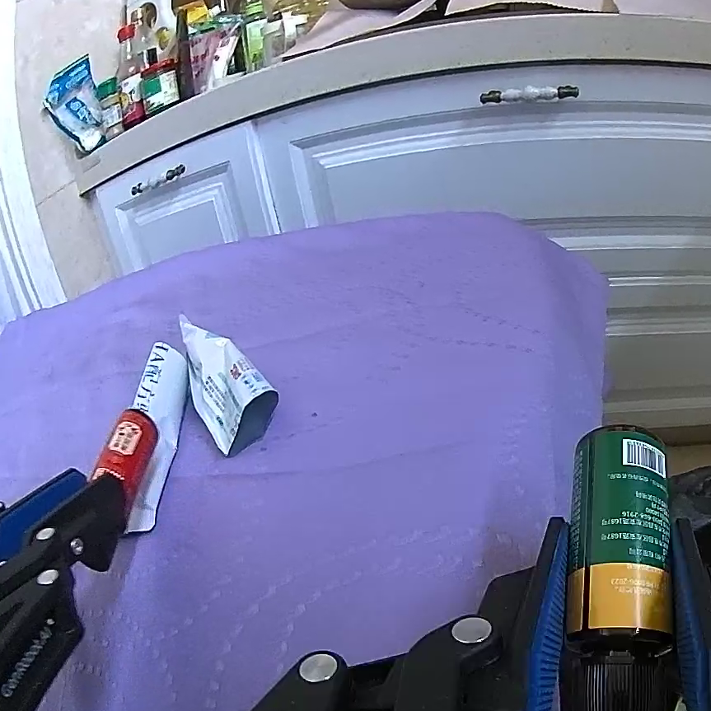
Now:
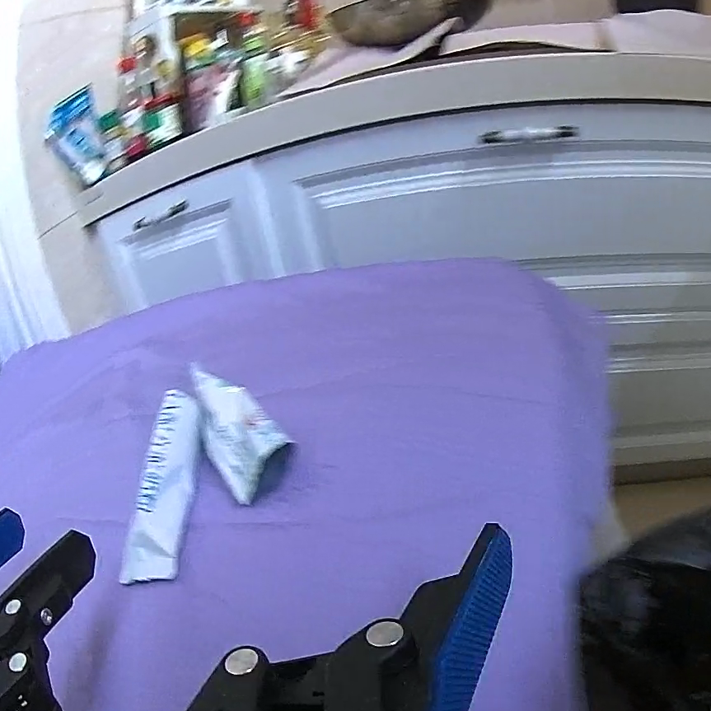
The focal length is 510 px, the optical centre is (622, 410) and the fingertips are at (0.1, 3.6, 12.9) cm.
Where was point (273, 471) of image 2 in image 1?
[257, 421]
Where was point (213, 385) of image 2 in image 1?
[200, 337]
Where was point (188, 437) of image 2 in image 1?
[173, 389]
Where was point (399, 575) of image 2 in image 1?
[379, 524]
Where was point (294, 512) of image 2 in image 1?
[275, 462]
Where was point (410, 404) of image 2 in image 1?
[398, 353]
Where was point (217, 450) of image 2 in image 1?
[203, 401]
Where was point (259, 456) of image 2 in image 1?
[243, 406]
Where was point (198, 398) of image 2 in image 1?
[186, 350]
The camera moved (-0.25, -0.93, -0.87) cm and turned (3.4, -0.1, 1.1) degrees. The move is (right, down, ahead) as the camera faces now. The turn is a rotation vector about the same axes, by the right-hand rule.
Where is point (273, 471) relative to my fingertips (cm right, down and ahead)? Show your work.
Match in image 1: (257, 421)
Lens distortion: too large to triangulate
Depth ≈ 20.1 cm
Right of the camera ≈ -16.7 cm
Down from the camera ≈ 2.9 cm
Offset = (right, down, depth) - fingertips = (-16.7, 2.9, 20.1) - (0.1, 3.6, 12.9) = (-16.8, -0.7, 7.2) cm
Is that point where the fingertips would close? no
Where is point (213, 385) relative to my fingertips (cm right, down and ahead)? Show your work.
Match in image 1: (200, 337)
Lens distortion: too large to triangulate
Depth ≈ 21.0 cm
Right of the camera ≈ -22.1 cm
Down from the camera ≈ -1.3 cm
Offset = (right, down, depth) - fingertips = (-22.1, -1.3, 21.0) - (0.1, 3.6, 12.9) = (-22.2, -4.9, 8.1) cm
Is that point where the fingertips would close? no
